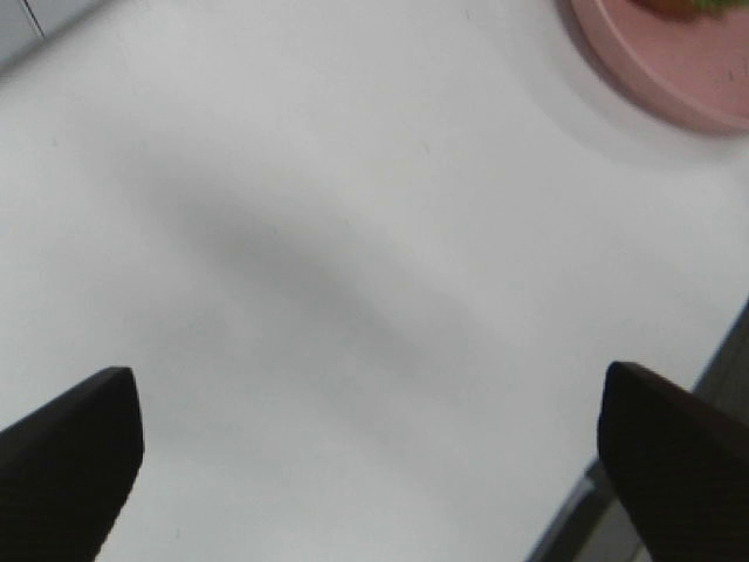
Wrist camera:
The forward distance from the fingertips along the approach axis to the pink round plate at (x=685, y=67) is 11.4 in.
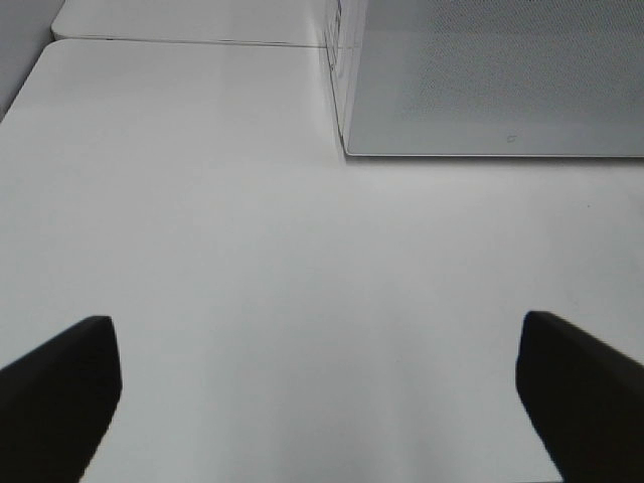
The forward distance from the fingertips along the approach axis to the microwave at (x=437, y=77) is 13.4 in.
